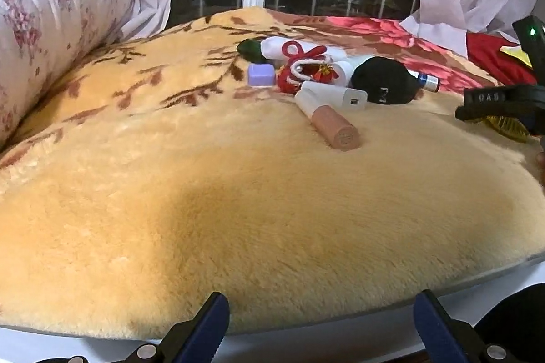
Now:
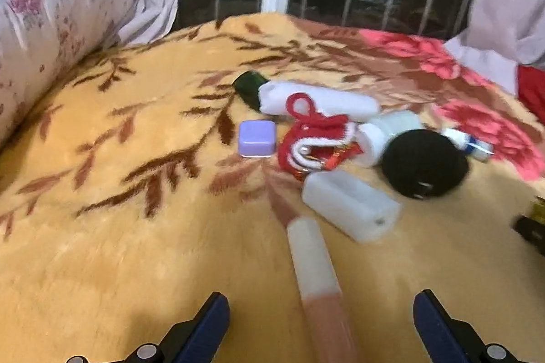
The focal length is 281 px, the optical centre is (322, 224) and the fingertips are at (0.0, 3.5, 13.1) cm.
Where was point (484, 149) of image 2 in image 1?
[434, 81]
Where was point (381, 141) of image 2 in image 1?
[350, 69]
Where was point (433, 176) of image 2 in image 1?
[391, 83]
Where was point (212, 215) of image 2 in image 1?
[239, 104]
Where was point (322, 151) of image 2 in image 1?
[310, 70]
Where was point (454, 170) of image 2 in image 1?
[407, 81]
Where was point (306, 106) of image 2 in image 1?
[296, 48]
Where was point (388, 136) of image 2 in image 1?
[355, 66]
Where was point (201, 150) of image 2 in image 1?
[221, 83]
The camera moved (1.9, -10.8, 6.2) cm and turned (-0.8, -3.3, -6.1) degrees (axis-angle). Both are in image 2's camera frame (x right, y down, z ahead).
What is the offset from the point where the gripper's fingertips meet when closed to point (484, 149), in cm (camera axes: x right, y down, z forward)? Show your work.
Match in image 1: (434, 81)
Lens distortion: too large to triangulate
Depth by eye ≈ 27.0 cm
Right of the camera ≈ 18.2 cm
Down from the camera ≈ -8.5 cm
Offset = (right, down, depth) - fingertips = (18.2, -8.5, 27.0) - (0.0, 3.5, 13.1) = (18.2, -12.0, 13.9) cm
Between the fingers? no
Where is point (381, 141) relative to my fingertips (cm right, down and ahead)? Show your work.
Match in image 1: (350, 69)
Lens distortion: too large to triangulate
Depth by eye ≈ 21.7 cm
Right of the camera ≈ 4.7 cm
Down from the camera ≈ -6.8 cm
Offset = (right, down, depth) - fingertips = (4.7, -6.8, 21.7) - (0.0, 3.5, 13.1) = (4.7, -10.3, 8.6) cm
Between the fingers? no
